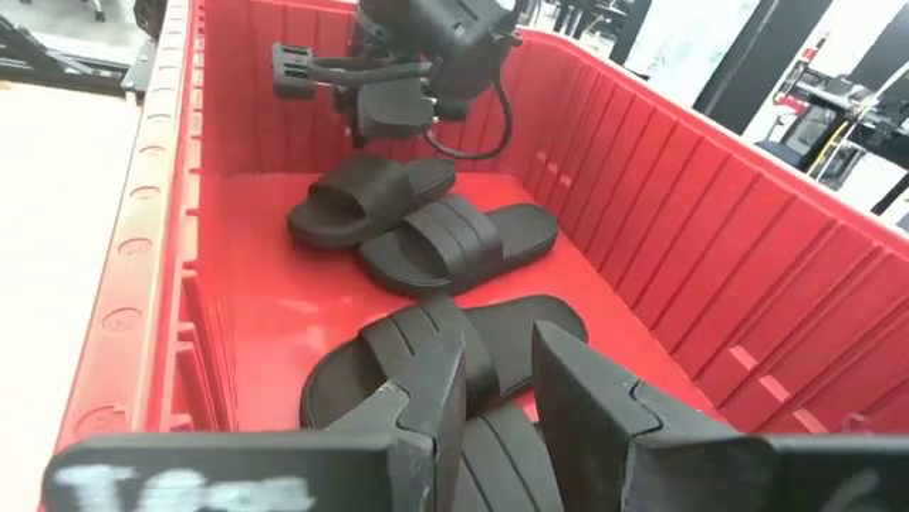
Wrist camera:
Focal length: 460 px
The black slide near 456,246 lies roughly 33 cm from the fingertips.
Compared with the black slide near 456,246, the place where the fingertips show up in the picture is lower.
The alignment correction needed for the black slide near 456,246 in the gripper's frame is 1 cm left and 9 cm down.
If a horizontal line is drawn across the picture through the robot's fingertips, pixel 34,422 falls below it.
